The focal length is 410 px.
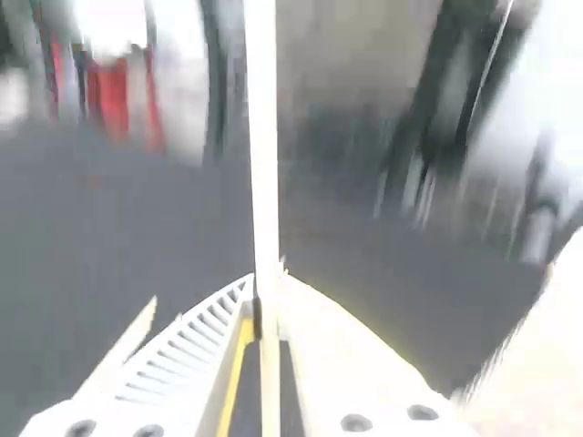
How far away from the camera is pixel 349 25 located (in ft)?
2.079

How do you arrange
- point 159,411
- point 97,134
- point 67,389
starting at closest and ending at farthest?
point 159,411
point 67,389
point 97,134

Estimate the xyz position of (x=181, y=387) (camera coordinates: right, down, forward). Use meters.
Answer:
(-0.020, 0.034, 0.081)

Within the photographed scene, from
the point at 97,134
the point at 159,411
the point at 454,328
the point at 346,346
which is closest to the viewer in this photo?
the point at 159,411

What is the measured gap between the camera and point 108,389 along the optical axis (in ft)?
0.261

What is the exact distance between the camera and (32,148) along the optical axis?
559mm

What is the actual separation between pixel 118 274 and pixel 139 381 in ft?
1.201

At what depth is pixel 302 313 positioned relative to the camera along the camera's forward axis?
11.0 cm

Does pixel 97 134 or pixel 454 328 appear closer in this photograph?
pixel 454 328

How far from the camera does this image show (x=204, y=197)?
0.532m

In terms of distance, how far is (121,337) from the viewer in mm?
368

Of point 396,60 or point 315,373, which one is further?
point 396,60

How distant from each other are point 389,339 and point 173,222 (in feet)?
0.890

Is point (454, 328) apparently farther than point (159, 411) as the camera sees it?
Yes

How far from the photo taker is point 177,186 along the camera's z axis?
21.30 inches

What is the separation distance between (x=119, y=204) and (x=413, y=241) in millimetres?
365

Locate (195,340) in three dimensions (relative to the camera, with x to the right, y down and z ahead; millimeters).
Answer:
(-20, 29, 95)

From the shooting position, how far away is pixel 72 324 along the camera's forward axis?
371 mm

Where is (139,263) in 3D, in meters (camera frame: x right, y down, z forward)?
(-0.149, 0.053, 0.435)

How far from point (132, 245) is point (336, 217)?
25.4 centimetres

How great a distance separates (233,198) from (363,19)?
1.114 feet

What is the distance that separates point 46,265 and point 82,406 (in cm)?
39.8

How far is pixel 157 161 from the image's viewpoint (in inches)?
22.70
